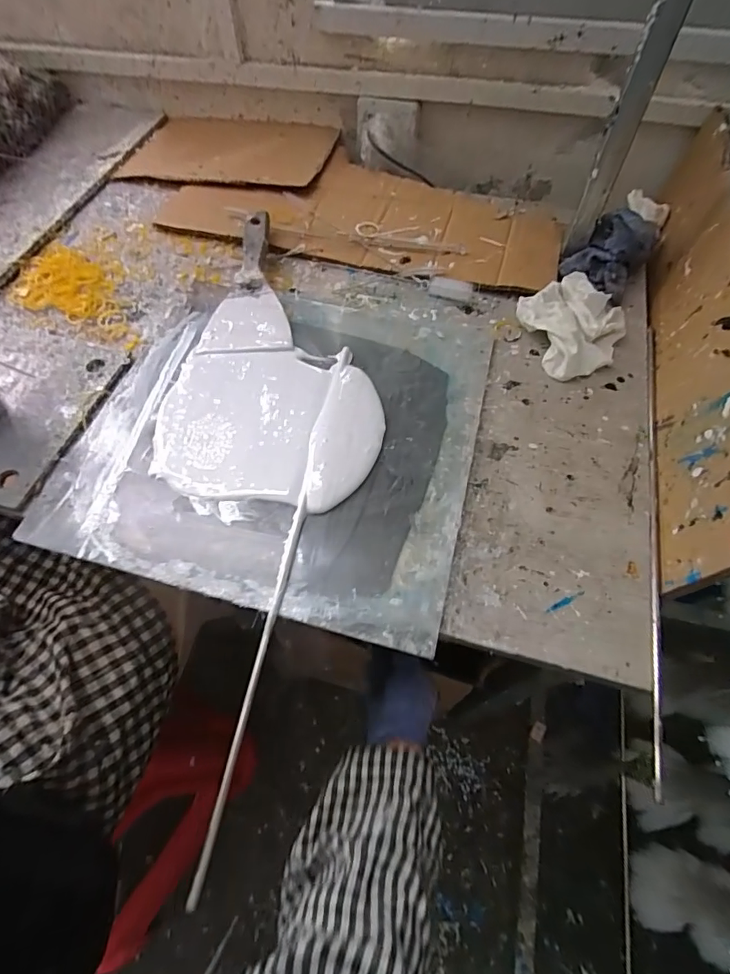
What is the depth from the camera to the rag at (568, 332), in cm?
49.8
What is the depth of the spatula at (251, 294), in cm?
52.6
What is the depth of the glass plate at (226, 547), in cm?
44.8
